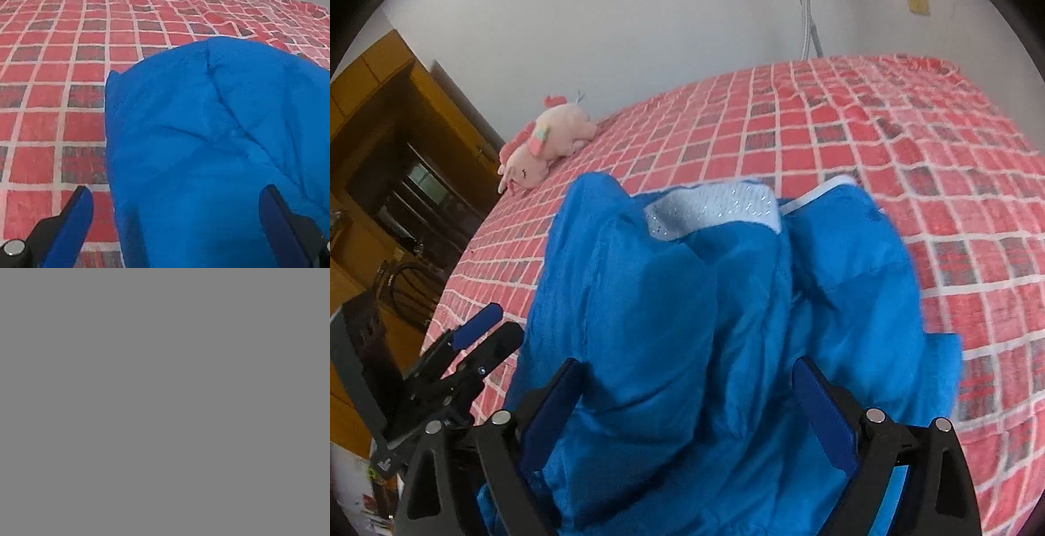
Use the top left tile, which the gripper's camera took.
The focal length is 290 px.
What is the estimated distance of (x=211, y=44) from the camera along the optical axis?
0.627 ft

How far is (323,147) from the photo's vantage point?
0.156m

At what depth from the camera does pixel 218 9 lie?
61.0 centimetres

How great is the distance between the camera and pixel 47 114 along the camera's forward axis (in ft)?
0.937

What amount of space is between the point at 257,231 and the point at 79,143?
7.38 inches

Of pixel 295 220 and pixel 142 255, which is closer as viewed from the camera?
pixel 295 220

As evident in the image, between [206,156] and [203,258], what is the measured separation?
0.185 feet

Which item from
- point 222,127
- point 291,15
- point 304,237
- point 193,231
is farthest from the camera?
point 291,15

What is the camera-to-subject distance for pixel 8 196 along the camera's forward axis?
20.7 cm

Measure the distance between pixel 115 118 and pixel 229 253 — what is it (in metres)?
0.109

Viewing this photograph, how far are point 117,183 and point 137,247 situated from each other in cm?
4.0

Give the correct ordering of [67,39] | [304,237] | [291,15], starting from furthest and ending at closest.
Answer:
[291,15] > [67,39] > [304,237]

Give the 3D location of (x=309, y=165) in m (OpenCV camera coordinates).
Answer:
(0.084, 0.019, 0.154)

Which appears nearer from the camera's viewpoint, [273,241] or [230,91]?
[273,241]

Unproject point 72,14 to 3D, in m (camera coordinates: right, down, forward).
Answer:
(-0.176, -0.221, 0.488)

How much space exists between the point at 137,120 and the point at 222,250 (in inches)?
3.60

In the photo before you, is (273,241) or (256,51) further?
(256,51)

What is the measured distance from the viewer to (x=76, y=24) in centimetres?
45.6

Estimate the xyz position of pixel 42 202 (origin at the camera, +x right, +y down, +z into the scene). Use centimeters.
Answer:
(-9.7, 5.4, 21.0)

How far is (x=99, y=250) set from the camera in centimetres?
18.9

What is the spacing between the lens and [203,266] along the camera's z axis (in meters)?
0.118

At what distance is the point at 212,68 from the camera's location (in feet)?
0.599

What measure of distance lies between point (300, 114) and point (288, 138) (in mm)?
18
